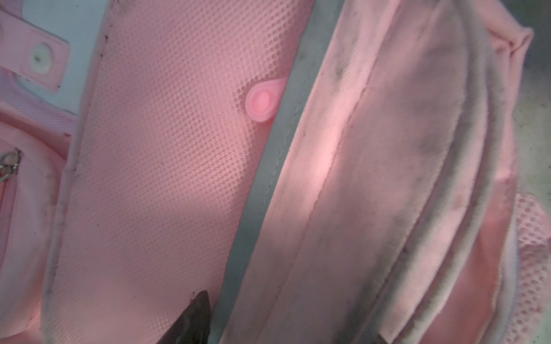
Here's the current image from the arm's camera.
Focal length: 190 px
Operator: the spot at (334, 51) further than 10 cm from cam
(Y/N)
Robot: N
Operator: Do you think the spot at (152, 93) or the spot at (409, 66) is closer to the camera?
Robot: spot at (409, 66)
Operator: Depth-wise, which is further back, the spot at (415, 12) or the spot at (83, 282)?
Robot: spot at (83, 282)
